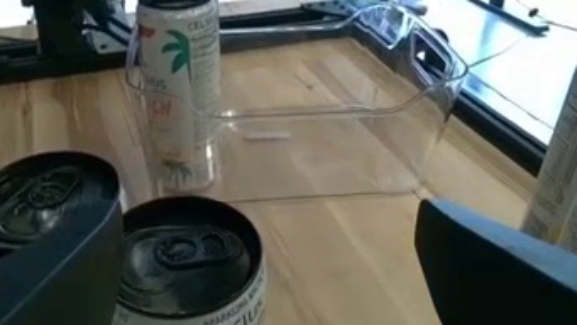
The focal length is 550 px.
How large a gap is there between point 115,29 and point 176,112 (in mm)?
311

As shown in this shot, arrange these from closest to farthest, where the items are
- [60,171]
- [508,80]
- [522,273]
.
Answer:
[522,273], [60,171], [508,80]

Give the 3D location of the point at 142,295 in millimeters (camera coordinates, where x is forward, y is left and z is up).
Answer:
(164, 44, -40)

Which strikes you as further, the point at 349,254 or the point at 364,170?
the point at 364,170

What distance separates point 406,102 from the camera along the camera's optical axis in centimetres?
55.2

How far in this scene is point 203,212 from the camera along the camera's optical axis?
0.194 metres

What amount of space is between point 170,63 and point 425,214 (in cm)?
29.1

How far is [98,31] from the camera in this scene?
24.96 inches

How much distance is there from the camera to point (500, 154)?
51.6cm

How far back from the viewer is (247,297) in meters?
0.170

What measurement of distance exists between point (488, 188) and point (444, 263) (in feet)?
1.306

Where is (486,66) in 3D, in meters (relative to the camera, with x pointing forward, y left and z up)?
(2.683, -0.926, 0.456)

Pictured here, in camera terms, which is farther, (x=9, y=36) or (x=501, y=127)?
(x=9, y=36)

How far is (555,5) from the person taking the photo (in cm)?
339.6

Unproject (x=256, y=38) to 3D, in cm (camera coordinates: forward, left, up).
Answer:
(69.3, 4.2, 15.9)

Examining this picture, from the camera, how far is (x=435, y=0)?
3426 millimetres

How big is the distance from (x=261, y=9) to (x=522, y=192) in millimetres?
448

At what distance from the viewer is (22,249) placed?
78 mm

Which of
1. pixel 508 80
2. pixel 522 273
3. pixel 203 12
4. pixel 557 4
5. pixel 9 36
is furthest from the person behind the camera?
pixel 557 4

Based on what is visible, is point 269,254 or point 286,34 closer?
point 269,254

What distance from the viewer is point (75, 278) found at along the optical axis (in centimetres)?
7.8

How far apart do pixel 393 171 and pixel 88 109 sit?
0.310 meters

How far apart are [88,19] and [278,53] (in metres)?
0.233
